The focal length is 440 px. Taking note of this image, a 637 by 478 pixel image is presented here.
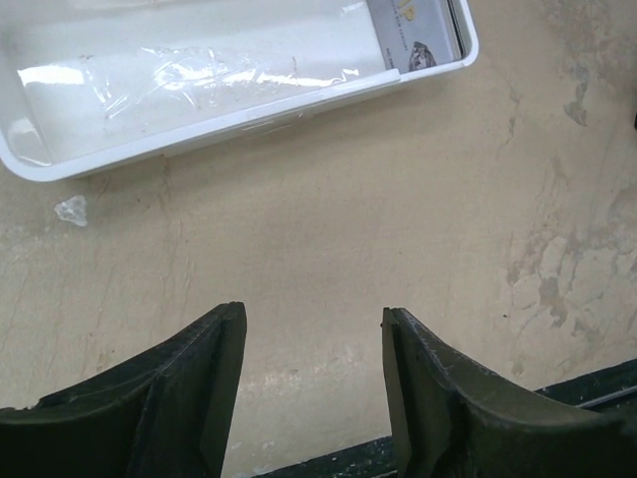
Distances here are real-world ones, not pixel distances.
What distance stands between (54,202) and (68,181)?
1.4cm

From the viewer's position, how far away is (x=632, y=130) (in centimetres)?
42.4

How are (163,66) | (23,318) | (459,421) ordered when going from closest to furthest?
(459,421)
(23,318)
(163,66)

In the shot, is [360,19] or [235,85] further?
[360,19]

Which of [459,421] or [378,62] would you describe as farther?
[378,62]

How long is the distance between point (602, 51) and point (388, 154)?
0.269 metres

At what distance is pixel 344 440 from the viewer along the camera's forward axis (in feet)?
1.012

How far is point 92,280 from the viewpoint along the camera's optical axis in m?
0.251

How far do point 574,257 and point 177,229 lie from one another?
348 millimetres

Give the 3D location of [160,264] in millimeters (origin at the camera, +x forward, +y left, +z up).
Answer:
(264, 95, -15)

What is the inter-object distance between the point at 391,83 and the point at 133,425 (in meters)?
0.236

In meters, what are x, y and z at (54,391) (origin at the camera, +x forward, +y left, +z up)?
(0.244, 0.146, -0.084)

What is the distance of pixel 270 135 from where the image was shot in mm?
289

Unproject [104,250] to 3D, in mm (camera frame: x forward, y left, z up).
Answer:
(254, 122, -7)

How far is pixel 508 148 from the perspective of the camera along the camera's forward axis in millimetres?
364

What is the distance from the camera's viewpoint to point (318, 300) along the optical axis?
0.301 metres

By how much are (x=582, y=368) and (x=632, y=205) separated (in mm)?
172

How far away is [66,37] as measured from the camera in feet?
0.807

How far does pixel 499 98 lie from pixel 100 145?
304 millimetres

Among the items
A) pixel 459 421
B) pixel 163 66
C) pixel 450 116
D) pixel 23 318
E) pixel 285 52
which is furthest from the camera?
pixel 450 116

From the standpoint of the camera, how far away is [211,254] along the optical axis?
27.5 centimetres

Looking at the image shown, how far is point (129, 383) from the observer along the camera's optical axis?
8.1 centimetres
